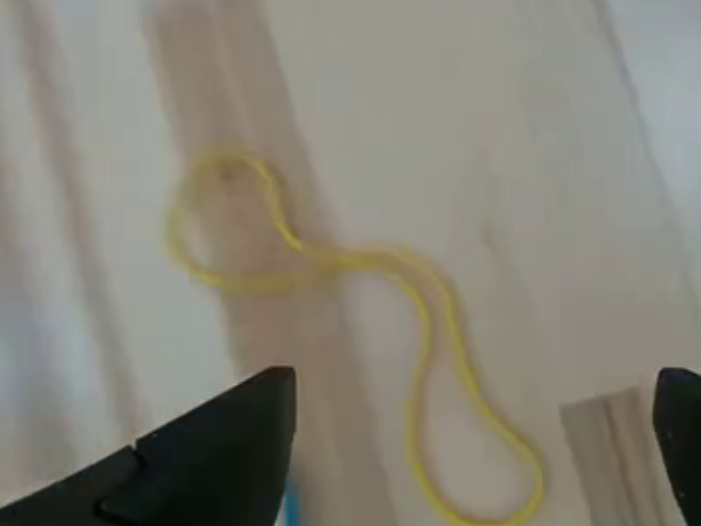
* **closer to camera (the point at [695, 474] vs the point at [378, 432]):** the point at [695, 474]
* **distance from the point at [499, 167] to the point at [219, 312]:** 9 cm
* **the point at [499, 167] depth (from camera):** 18 cm
